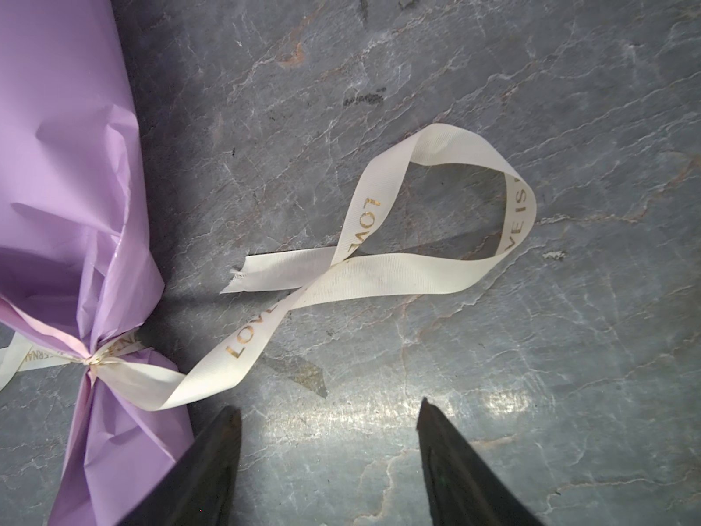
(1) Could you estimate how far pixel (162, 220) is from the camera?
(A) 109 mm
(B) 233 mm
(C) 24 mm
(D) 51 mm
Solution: B
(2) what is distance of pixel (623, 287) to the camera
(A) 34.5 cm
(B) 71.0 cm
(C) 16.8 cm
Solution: C
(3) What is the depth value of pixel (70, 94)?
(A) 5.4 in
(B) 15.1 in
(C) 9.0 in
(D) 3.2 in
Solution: A
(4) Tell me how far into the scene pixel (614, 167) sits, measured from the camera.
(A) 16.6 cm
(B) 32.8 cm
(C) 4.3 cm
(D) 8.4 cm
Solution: A
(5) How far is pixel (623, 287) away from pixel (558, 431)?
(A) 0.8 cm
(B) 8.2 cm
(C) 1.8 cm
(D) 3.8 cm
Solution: B
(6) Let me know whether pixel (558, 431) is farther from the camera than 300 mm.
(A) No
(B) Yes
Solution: A
